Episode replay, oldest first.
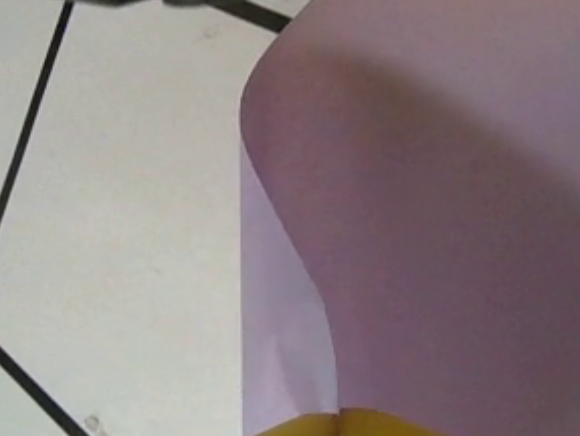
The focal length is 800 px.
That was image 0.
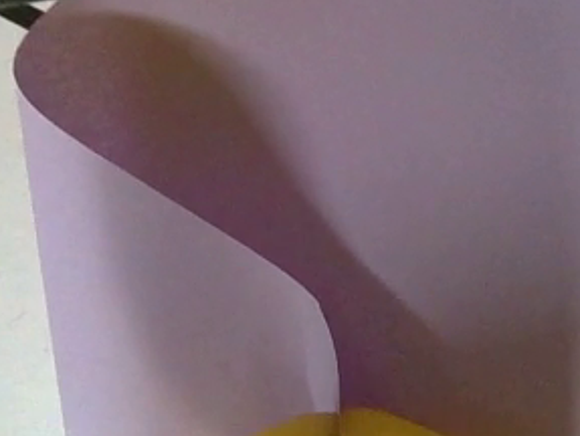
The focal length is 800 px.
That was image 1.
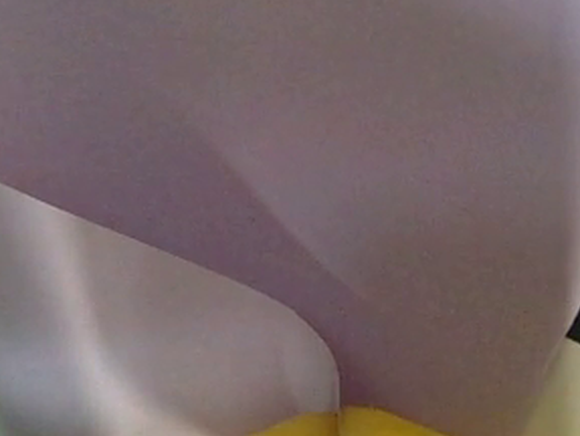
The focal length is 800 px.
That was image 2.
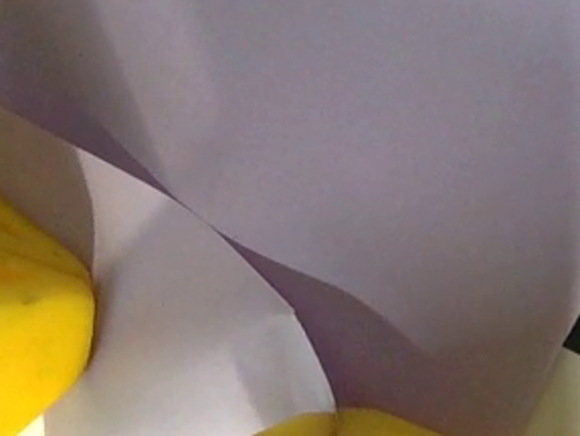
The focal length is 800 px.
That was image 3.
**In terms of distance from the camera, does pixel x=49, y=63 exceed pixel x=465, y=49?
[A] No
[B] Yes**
B

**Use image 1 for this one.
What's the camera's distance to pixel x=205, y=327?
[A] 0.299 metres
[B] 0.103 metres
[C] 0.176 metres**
B

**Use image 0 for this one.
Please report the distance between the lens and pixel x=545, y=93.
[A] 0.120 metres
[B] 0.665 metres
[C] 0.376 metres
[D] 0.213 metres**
A

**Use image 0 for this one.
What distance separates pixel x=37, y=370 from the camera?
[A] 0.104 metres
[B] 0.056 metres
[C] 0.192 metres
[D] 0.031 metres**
C

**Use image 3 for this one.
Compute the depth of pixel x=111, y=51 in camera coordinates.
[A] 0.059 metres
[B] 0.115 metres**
B

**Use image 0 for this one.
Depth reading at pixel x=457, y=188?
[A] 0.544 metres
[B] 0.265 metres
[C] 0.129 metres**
C

